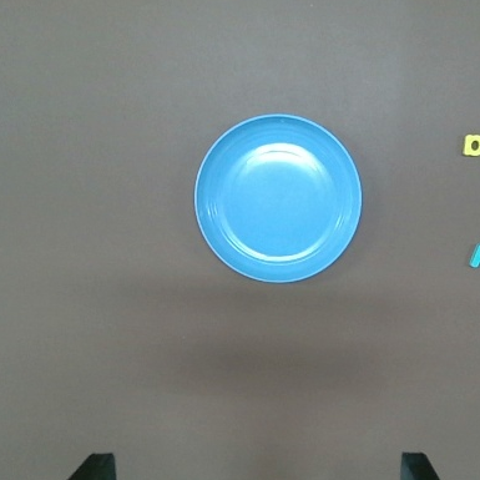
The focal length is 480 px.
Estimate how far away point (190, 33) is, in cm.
54.9
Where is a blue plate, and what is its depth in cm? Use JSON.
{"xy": [277, 187], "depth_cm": 58.3}
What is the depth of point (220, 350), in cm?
63.3
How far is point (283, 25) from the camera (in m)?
0.548
